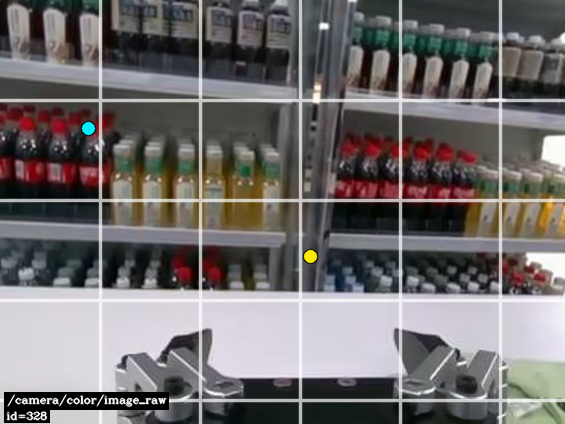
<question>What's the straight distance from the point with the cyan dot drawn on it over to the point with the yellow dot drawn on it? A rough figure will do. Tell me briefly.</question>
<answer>Around 603 mm.</answer>
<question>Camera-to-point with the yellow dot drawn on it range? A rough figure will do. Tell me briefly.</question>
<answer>Maybe 1060 mm.</answer>
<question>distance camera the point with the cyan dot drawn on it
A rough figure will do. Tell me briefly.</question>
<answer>Estimated at 1044 mm.</answer>
